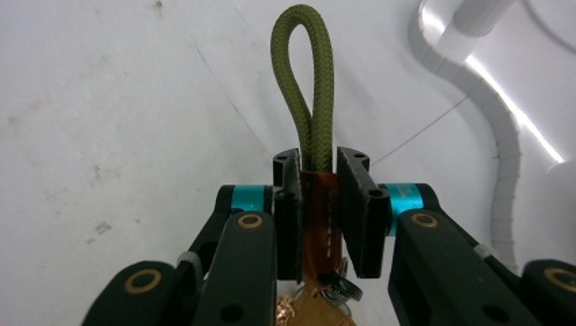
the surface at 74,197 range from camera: 17.2 centimeters
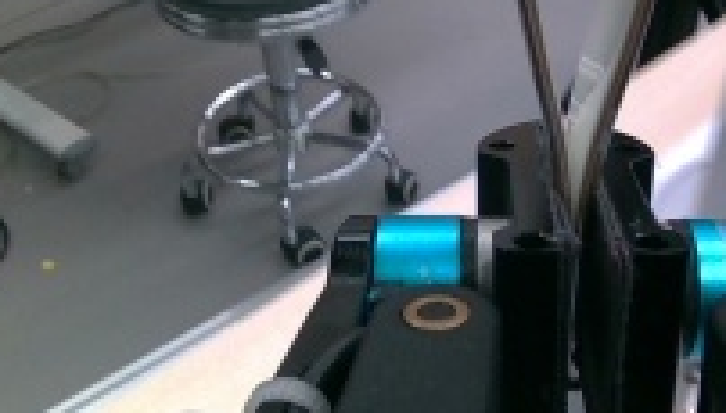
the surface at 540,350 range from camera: 8.2 centimeters
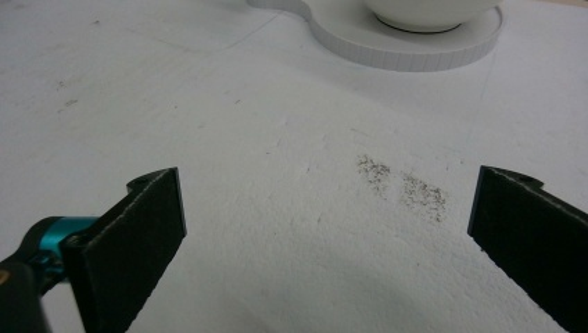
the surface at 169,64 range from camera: 25.3 centimeters
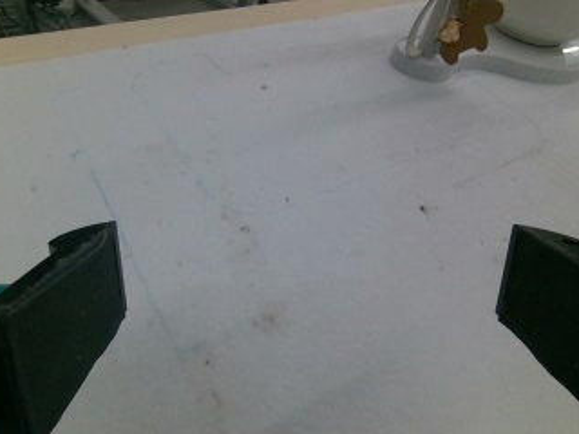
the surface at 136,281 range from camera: 19.0 centimeters
